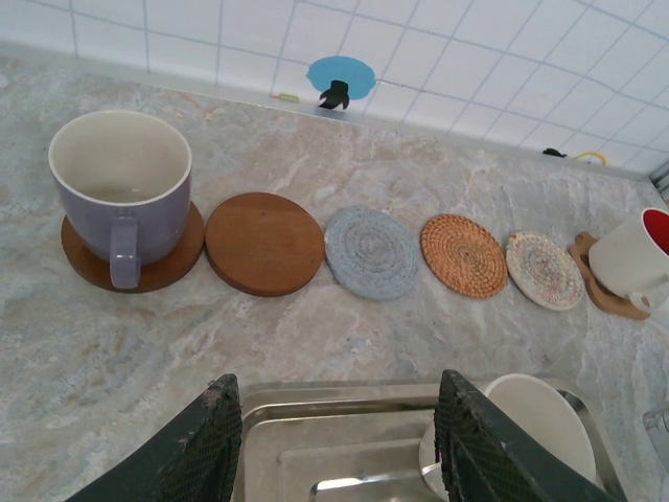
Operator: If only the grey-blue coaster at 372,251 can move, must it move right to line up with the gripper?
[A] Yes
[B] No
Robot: B
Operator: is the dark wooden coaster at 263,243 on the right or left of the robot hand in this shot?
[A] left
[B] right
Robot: A
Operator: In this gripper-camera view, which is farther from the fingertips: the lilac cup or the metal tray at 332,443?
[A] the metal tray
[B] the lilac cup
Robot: B
